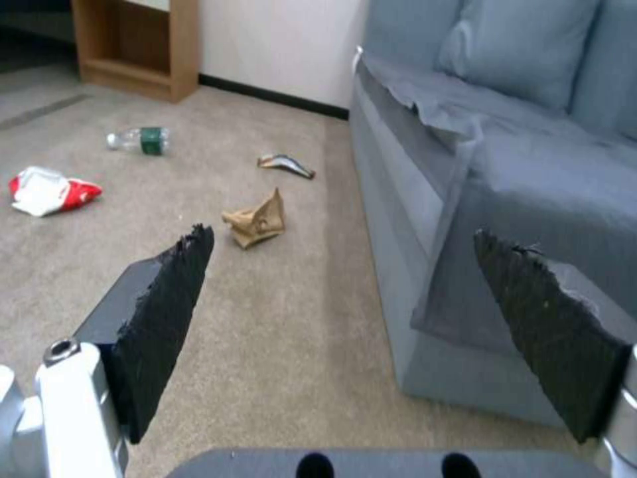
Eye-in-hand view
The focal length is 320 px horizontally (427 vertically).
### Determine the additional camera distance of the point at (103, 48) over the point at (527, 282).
55.4 inches.

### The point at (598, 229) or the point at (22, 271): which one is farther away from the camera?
The point at (22, 271).

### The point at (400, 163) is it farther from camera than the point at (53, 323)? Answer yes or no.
Yes.

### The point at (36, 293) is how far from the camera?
21.0 inches.

